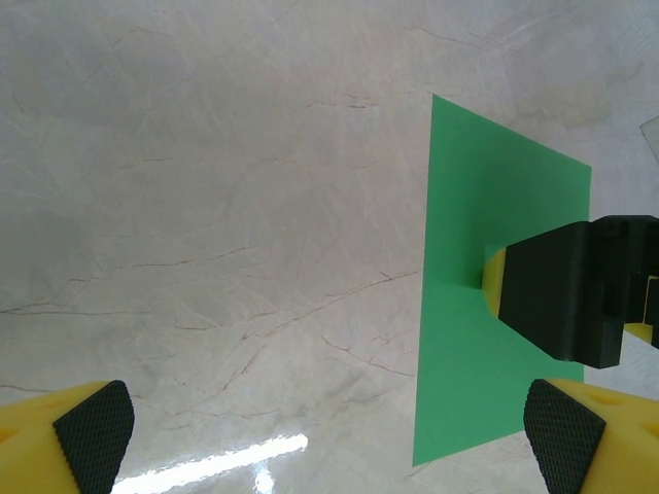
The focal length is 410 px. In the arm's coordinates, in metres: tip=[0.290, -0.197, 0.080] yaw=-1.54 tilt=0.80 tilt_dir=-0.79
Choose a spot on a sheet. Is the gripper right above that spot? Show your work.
Sheet: at (479, 380)
Going straight down, the gripper lands at: (218, 355)
Gap right in the picture ≈ 0.156 m
Gap up in the picture ≈ -0.034 m
Picture right, in the arm's axes = (cos(yaw), sin(yaw)) = (cos(-1.54), sin(-1.54)) = (0.031, -1.000)
Picture up, in the arm's axes = (-sin(yaw), cos(yaw)) = (1.000, 0.031)
Move = gap right * picture right + gap up * picture up = 0.156 * (0.031, -1.000) + (-0.034) * (1.000, 0.031) = (-0.029, -0.157) m
Target = tip + move = (0.290, -0.197) + (-0.029, -0.157) = (0.261, -0.354) m
Length of the move = sqrt((-0.029)^2 + (-0.157)^2) = 0.160 m
Lined up (within 0.02 m)? 0.160 >= 0.02, so no
